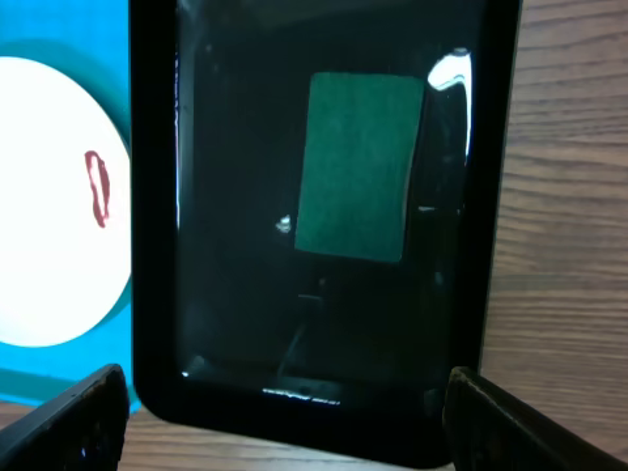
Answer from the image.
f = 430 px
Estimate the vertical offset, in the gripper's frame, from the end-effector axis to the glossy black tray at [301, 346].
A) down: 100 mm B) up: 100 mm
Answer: A
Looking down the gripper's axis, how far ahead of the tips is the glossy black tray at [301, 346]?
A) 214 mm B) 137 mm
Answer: B
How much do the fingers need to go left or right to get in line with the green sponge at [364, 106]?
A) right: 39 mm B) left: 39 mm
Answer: A
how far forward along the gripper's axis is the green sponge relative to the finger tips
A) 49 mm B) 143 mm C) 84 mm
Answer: B
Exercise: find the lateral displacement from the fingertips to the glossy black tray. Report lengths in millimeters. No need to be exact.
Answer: right: 10 mm
